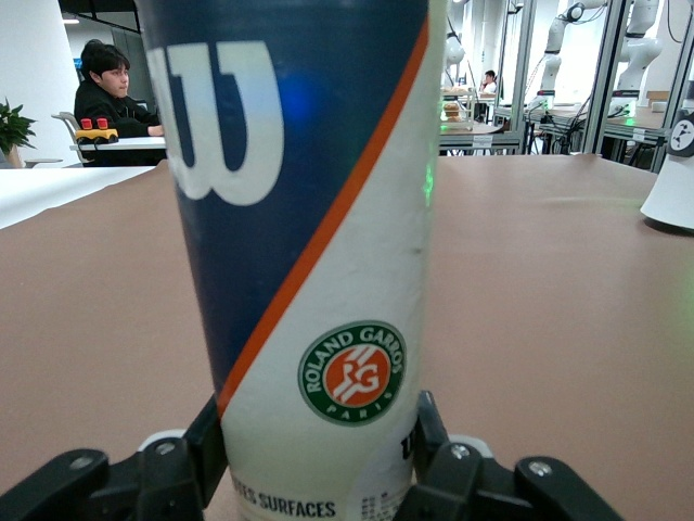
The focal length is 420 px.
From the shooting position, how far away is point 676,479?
8.20 inches

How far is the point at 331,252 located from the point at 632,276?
17.67 inches

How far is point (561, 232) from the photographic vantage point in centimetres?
55.0

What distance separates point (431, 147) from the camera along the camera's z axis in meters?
0.09

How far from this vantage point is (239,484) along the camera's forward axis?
0.406 ft

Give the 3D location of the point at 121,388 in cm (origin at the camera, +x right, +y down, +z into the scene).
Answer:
(-15.4, 8.3, 28.1)

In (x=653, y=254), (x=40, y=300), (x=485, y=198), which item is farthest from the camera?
(x=485, y=198)

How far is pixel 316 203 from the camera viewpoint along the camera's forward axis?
0.268 feet

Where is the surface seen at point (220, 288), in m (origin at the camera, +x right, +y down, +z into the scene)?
(-0.029, 0.005, 0.094)

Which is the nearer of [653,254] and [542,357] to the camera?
[542,357]

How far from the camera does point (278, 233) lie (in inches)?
3.30

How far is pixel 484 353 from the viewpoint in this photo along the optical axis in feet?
1.02

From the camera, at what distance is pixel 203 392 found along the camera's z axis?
27.6cm

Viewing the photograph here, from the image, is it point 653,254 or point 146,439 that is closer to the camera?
point 146,439

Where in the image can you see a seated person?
(110, 93)

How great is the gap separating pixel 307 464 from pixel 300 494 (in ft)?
0.04

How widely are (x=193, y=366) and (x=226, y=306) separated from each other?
23.3cm

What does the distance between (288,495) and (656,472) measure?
7.99 inches

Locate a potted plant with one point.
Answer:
(13, 126)

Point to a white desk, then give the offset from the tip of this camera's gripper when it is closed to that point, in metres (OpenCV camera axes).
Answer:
(49, 185), offset (-0.677, -0.245, 0.786)
